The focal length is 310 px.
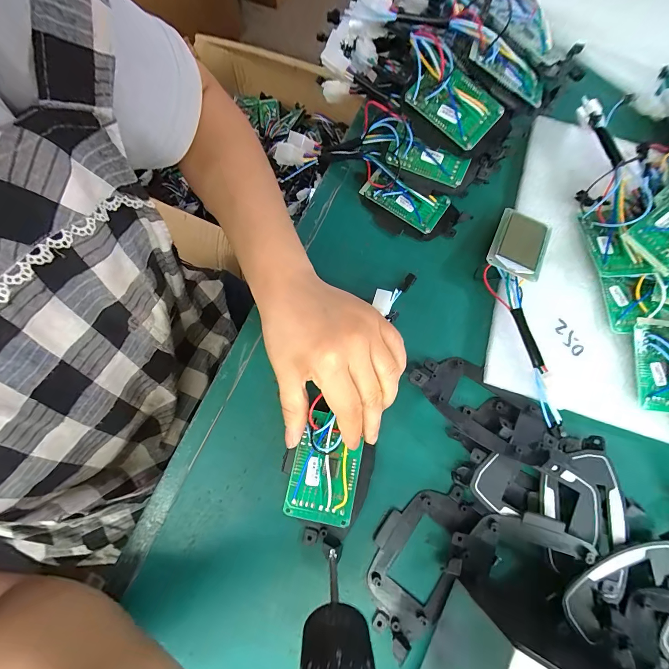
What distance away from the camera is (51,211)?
7.37 inches

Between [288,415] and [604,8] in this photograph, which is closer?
[288,415]

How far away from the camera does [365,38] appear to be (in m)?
0.346

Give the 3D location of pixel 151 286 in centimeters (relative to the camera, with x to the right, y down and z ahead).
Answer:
(-15.5, -4.0, 26.6)

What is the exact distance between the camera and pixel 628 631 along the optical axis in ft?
0.734

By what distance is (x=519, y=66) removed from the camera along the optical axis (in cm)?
29.4

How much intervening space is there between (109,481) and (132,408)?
10.9 centimetres

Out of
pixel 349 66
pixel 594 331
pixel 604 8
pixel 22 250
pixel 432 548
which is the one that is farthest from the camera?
pixel 604 8

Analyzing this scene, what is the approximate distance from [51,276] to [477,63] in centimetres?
38.0

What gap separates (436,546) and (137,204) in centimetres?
34.2

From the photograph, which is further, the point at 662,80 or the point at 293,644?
the point at 662,80

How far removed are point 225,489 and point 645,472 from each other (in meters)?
0.355

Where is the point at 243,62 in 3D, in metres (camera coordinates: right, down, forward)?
(-0.237, -0.712, 0.818)

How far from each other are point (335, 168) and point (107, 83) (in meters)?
0.200

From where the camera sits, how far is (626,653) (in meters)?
0.216

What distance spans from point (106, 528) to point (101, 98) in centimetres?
42.7

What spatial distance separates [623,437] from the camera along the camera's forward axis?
0.272m

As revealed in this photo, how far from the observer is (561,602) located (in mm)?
221

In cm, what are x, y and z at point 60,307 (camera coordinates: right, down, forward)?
(-18.2, -1.8, 20.7)

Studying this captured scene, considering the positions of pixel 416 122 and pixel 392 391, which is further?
pixel 416 122

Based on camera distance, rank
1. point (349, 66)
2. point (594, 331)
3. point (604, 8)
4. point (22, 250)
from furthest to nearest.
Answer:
point (604, 8) > point (349, 66) > point (594, 331) > point (22, 250)

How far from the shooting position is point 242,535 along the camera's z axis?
0.796ft

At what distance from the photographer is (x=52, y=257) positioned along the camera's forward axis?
0.192 metres
